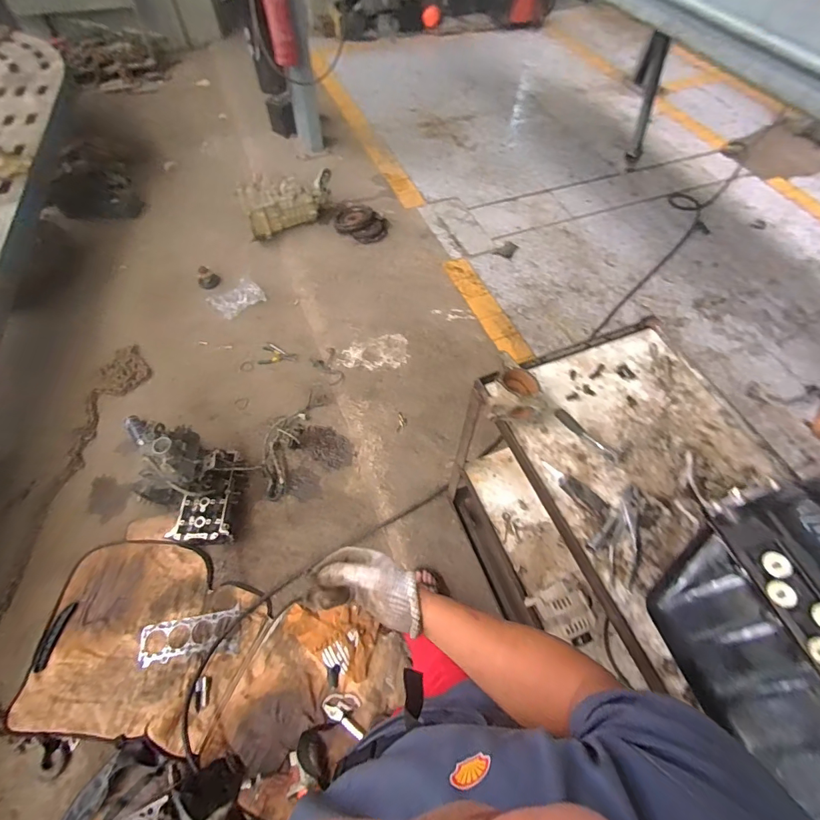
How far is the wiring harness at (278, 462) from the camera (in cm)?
176.8
